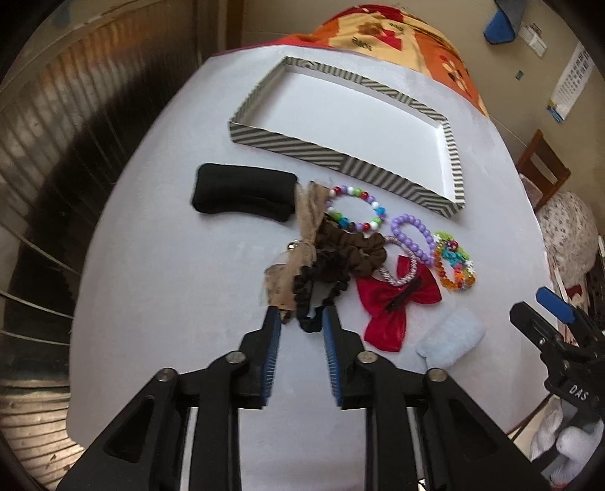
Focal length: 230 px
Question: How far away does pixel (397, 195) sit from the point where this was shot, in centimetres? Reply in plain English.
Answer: The range from the camera to pixel (397, 195) is 28.5 cm.

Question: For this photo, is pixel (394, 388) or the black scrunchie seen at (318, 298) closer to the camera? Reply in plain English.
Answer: Of pixel (394, 388) and the black scrunchie seen at (318, 298), the lower depth value goes to pixel (394, 388).

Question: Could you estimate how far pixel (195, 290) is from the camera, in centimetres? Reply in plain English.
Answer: Looking through the camera, pixel (195, 290) is about 19.9 cm away.

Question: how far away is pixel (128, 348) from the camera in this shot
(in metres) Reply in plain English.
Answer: Seen from the camera, pixel (128, 348) lies at a depth of 0.164 m.

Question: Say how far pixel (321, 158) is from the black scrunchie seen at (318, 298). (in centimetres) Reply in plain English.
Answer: Going straight from pixel (321, 158) to the black scrunchie seen at (318, 298) covers 16.6 cm.

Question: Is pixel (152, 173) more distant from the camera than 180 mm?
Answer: Yes.

